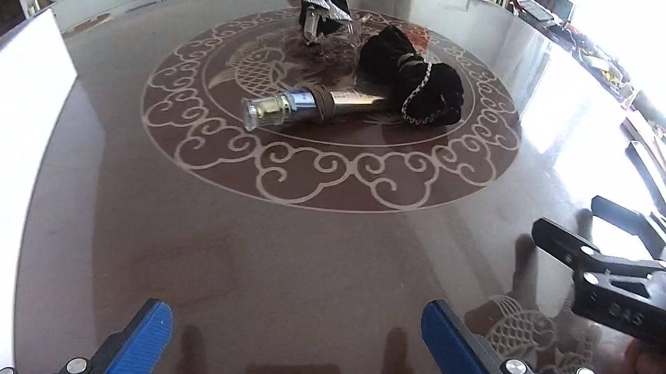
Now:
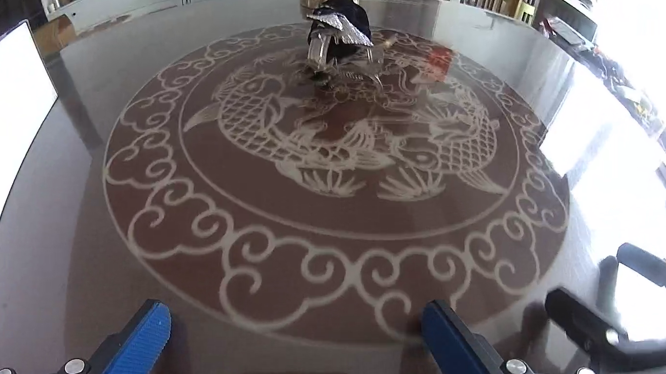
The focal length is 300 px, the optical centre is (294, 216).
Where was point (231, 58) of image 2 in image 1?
[236, 36]
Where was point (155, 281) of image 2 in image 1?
[203, 183]
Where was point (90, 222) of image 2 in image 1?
[138, 154]
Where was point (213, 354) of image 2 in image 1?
[256, 224]
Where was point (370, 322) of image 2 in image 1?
[369, 196]
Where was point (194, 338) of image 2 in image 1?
[240, 215]
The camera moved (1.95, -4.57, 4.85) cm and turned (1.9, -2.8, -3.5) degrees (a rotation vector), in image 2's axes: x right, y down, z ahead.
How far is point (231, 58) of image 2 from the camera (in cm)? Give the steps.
Match in image 1: (236, 36)
Lens distortion: too large to triangulate
Estimated depth ≈ 24.2 cm
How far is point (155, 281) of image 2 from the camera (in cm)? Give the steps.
Match in image 1: (203, 183)
Lens distortion: too large to triangulate
Estimated depth ≈ 12.3 cm
